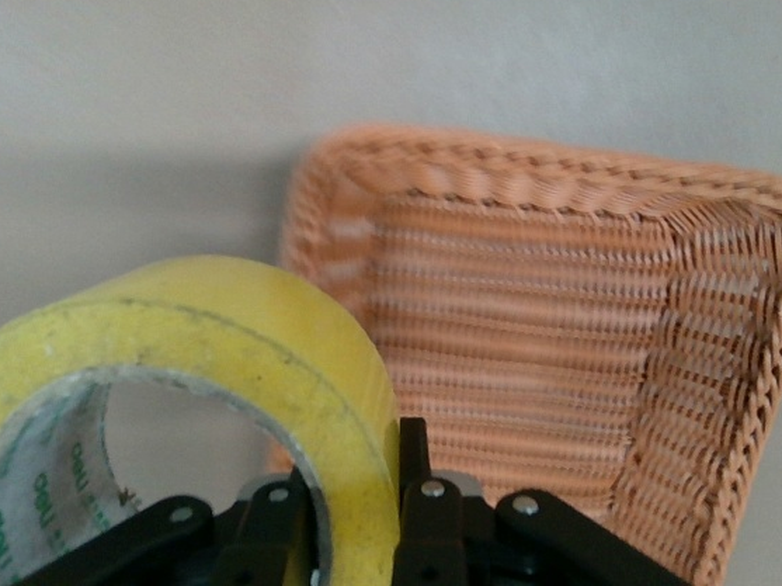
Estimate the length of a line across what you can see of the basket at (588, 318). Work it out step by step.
True size: about 24.9 cm
Edge pixels: (284, 227), (779, 395)
Size in pixels = sqrt((779 - 284)^2 + (395 - 227)^2) = 523 px
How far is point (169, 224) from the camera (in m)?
0.303
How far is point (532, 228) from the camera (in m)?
0.299
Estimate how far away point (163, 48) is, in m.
0.283
